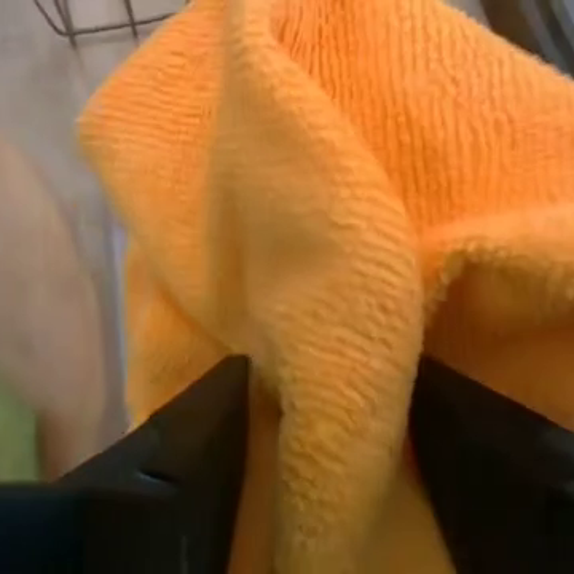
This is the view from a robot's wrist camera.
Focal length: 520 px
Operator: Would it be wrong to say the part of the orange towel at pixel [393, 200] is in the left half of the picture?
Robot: yes
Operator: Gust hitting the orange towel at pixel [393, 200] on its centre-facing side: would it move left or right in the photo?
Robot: right
